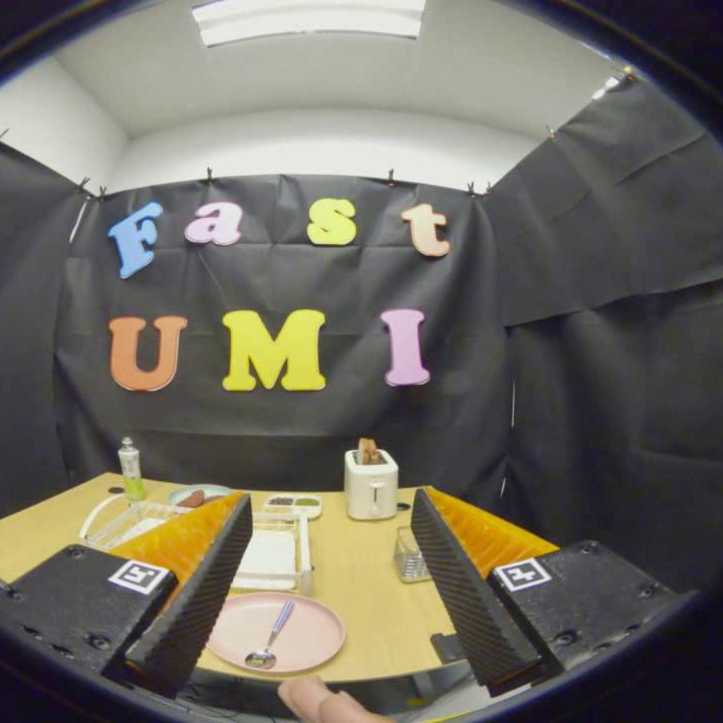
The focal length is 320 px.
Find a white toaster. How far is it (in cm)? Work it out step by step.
Location: (371, 484)
Endpoints: (344, 484), (398, 484)
Size in pixels = 398 - 344 = 54 px
Actual size ≈ 12.6 cm
Distance from the camera = focal length · actual size / size in pixels = 320 · 12.6 / 54 = 74.7 cm
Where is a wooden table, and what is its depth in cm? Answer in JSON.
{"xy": [365, 582], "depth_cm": 44.1}
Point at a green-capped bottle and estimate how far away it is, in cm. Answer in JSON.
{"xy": [131, 470], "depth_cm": 70.9}
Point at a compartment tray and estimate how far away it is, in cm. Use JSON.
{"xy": [295, 504], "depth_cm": 78.0}
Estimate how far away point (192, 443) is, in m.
0.987
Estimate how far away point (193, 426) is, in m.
0.994
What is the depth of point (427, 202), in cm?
114.1
